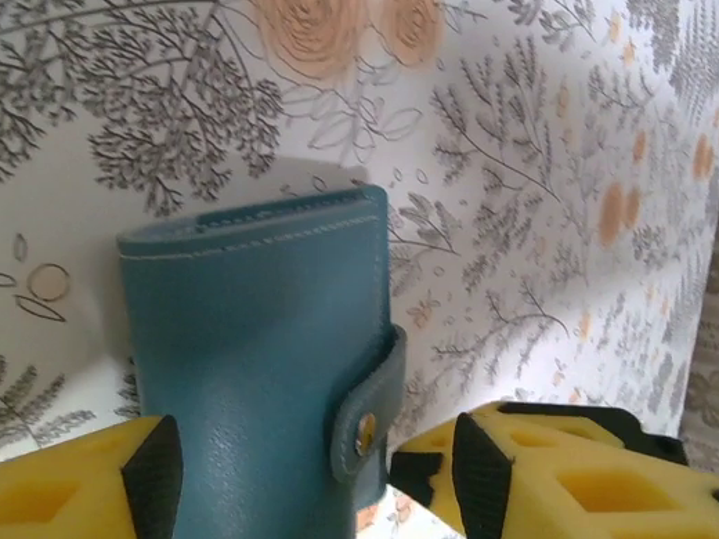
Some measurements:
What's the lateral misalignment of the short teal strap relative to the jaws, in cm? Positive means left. -1.4
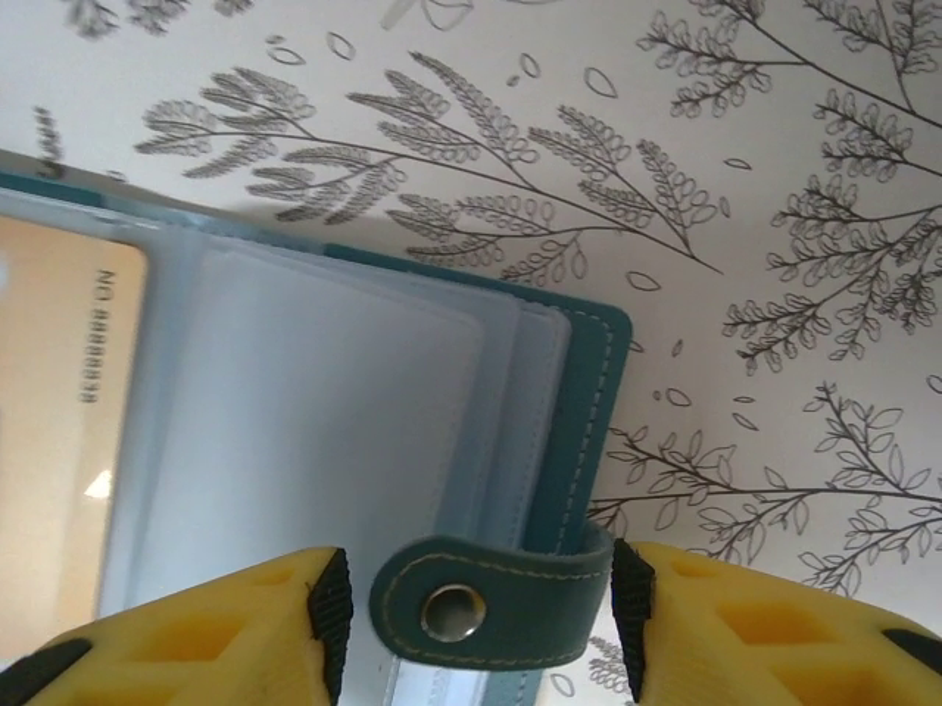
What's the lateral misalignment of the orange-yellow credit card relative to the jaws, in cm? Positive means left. 7.4
